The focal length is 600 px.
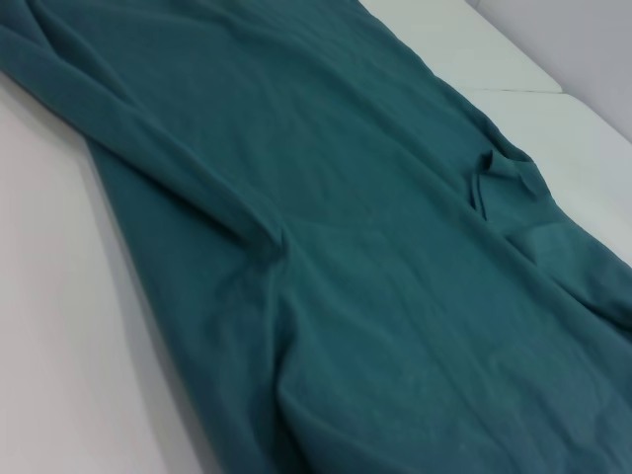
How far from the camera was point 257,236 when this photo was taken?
316 mm

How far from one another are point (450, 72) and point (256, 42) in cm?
27.2

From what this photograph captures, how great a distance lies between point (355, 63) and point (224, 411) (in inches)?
15.80

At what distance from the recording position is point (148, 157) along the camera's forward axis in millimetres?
323

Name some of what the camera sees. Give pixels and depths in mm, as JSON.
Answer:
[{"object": "blue shirt", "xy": [375, 257], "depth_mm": 363}]

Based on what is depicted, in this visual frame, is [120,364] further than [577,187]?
No

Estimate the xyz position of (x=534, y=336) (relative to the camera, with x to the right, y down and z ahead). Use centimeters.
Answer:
(14.2, 6.0, 38.2)

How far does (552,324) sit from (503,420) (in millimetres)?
113

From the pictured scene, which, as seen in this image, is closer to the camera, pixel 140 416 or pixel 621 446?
pixel 140 416

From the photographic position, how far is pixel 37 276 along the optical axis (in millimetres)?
250

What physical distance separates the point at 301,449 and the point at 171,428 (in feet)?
0.174

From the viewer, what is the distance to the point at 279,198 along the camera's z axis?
361 mm

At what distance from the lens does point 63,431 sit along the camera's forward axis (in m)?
0.213

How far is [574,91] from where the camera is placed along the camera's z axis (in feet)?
2.810

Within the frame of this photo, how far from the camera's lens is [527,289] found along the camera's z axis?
0.418 m

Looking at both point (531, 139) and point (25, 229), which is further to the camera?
point (531, 139)

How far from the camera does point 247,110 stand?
0.417m

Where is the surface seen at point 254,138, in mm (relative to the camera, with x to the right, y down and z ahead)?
(-36, -68, 395)
